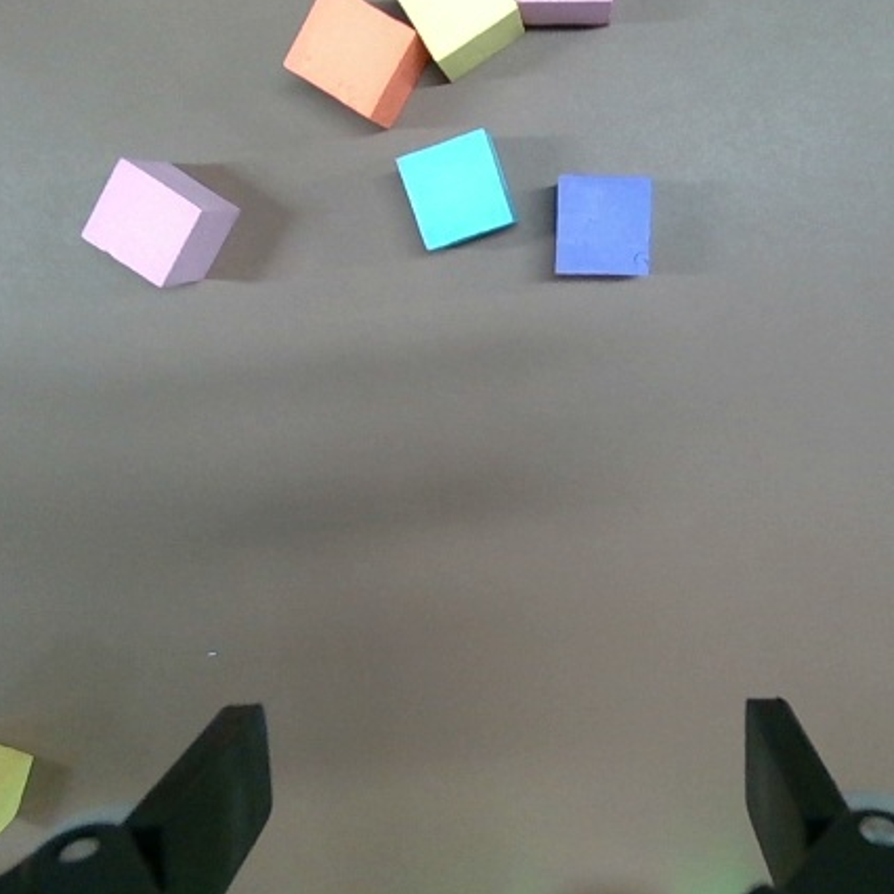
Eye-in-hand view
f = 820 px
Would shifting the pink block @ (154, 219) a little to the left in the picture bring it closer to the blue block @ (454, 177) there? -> No.
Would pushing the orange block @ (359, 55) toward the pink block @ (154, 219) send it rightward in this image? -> No.
